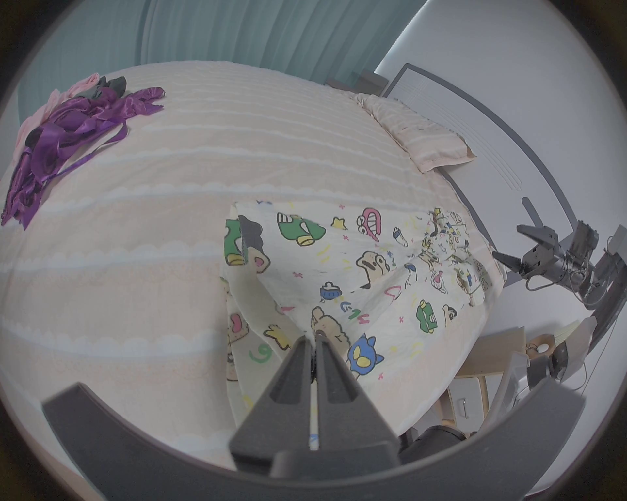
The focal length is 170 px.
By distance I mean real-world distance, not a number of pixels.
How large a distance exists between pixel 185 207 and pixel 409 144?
30.39 inches

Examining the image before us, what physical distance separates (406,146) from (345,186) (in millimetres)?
555

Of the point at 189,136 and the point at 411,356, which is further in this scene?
the point at 189,136

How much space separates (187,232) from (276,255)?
0.09 m

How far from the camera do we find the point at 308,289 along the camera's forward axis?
12.9cm

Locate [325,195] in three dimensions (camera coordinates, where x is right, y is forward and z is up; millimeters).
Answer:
(19, 230, 76)

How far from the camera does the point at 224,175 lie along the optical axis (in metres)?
0.18

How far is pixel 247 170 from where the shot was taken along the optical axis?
0.20 m

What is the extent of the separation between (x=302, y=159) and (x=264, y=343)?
0.26m

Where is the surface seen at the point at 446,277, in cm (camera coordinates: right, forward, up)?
(23.5, 24.7, -4.7)

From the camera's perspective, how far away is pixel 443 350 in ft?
0.60

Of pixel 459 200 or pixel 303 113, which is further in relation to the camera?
pixel 459 200

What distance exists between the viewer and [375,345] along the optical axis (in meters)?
0.14

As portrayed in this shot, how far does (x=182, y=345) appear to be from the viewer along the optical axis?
0.312 ft

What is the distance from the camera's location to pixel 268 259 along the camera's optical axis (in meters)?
0.13

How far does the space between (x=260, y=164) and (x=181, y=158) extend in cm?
10.8

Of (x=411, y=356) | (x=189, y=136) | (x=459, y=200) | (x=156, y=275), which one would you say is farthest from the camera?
(x=459, y=200)

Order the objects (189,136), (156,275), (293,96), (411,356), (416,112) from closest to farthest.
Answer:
1. (156,275)
2. (411,356)
3. (189,136)
4. (293,96)
5. (416,112)

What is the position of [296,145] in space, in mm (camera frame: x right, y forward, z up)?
(-28, 270, 184)

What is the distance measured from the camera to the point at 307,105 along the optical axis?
42.6 centimetres

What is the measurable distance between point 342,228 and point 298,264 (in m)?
0.09

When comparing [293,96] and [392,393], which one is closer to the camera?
[392,393]

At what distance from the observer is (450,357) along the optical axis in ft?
0.61
